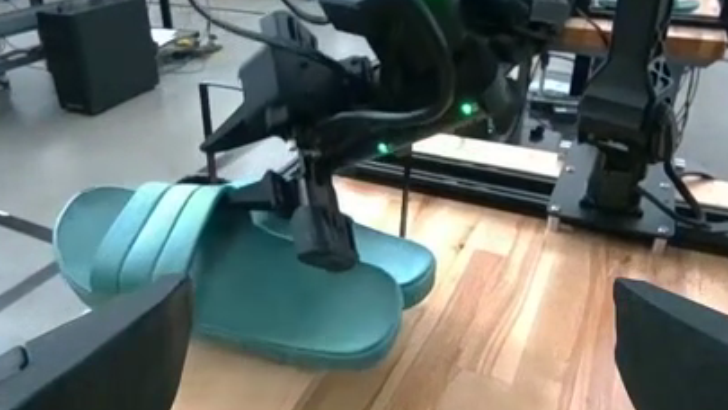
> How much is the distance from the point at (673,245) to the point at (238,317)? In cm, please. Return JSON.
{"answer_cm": 47.5}
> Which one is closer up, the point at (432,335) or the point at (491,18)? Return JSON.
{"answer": "point at (491,18)"}
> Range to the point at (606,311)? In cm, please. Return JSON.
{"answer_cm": 53.7}
